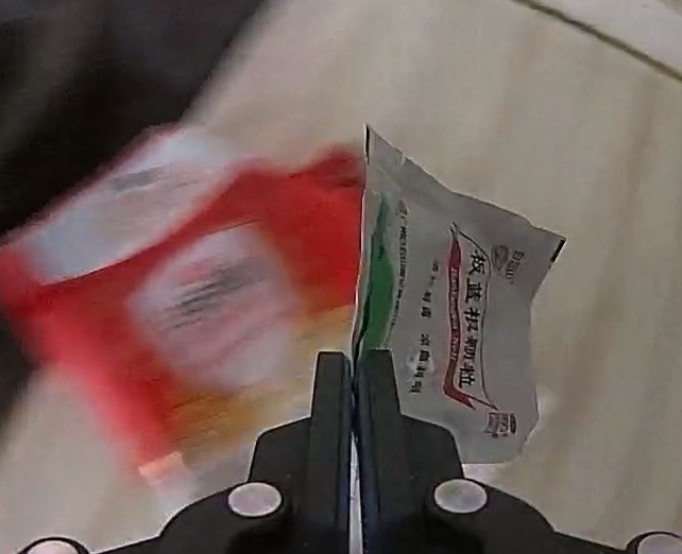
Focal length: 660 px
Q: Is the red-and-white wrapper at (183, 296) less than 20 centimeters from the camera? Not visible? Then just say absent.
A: No
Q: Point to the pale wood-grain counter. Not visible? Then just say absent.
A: (662, 221)
